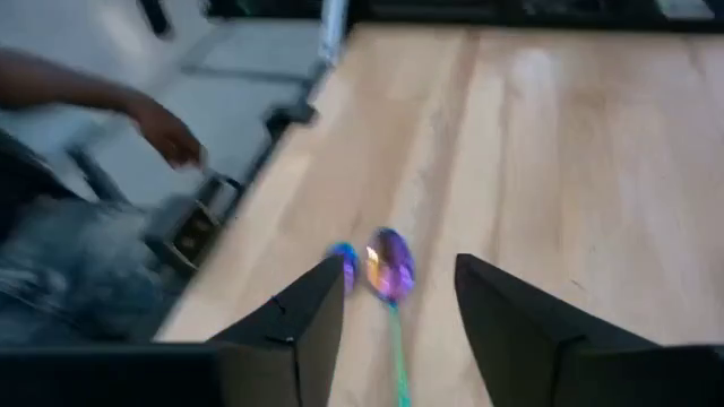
pixel <592, 277> z-depth: 26.8 centimeters
pixel <393, 265> depth value: 27.2 centimeters
pixel <76, 386> distance from viewpoint: 3.5 centimeters
pixel <380, 232> camera distance: 28.9 centimeters
pixel <545, 87> depth value: 41.5 centimeters
distant one of pixel <649, 280>, pixel <31, 315>: pixel <31, 315>
pixel <649, 280> distance from pixel <31, 315>: 74.4 centimeters
